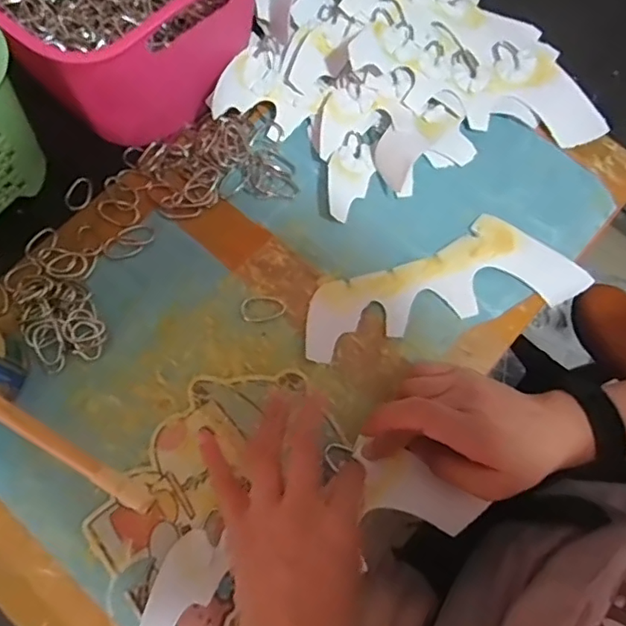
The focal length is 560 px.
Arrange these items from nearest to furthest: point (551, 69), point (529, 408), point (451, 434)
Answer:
point (451, 434), point (529, 408), point (551, 69)

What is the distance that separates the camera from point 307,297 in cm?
42.6

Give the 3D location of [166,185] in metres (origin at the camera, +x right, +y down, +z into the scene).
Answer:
(-0.118, -0.103, 0.448)

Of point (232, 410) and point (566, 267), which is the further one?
point (566, 267)

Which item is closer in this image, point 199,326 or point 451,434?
point 451,434

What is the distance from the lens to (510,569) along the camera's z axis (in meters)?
0.431

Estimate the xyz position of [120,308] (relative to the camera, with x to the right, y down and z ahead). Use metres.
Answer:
(-0.143, -0.004, 0.415)

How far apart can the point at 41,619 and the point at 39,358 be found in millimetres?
171

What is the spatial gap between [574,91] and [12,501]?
536mm

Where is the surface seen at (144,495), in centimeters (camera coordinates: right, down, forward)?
(-7.7, 8.4, 25.7)

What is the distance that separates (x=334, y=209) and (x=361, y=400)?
5.94 inches

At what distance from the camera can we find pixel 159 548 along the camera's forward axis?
36.6 cm

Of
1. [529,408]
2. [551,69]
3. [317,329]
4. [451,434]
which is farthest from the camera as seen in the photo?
[551,69]

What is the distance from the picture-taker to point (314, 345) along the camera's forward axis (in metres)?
0.410

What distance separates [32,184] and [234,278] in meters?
0.176

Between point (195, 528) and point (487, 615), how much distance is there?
9.10 inches

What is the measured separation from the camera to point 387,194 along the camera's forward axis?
46.3 cm

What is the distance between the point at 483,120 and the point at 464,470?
0.301m

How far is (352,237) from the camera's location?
446mm

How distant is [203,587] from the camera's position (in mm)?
350

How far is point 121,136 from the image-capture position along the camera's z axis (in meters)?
0.443

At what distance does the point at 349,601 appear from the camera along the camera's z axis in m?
0.305
